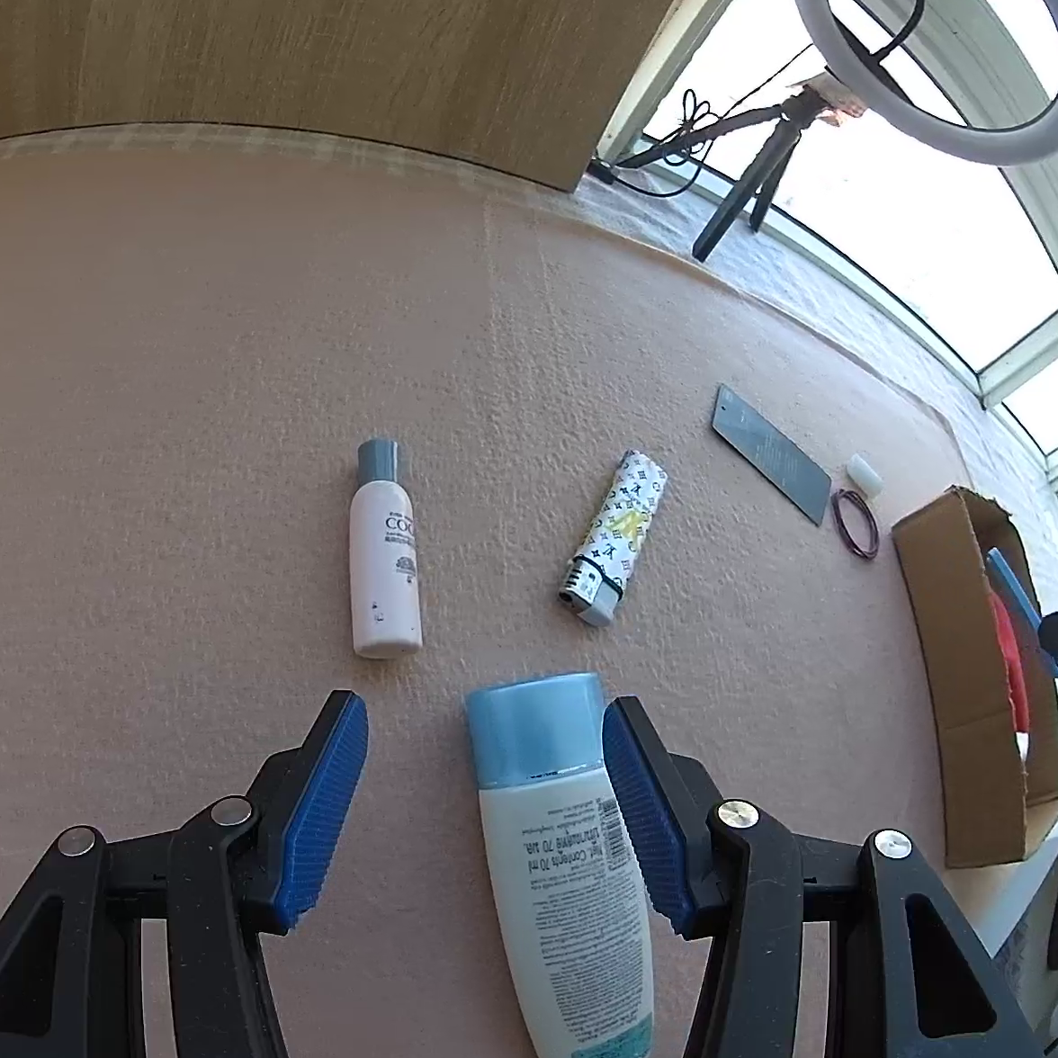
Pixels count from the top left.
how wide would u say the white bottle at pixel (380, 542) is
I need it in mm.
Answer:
20 mm.
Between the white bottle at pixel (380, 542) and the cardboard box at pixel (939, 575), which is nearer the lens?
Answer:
The white bottle.
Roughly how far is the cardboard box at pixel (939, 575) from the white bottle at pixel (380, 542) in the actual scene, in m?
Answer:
0.349 m.
